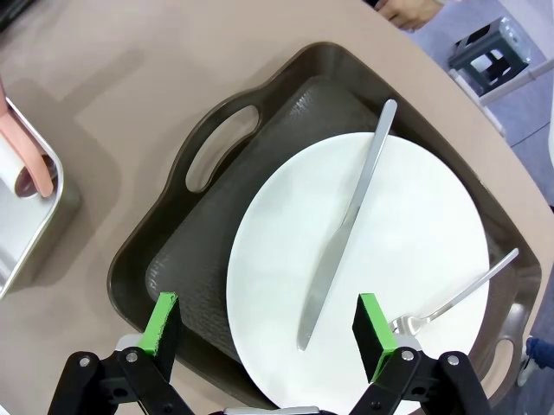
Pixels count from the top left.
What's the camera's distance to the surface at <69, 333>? about 8.2 inches
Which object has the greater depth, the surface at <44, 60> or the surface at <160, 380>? the surface at <44, 60>
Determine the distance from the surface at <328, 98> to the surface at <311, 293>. about 6.8 inches
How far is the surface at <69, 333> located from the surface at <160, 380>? about 7.5 inches
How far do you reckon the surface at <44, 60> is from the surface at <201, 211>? about 9.2 inches
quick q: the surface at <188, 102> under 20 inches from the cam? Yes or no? yes
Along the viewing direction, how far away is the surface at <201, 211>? about 9.5 inches
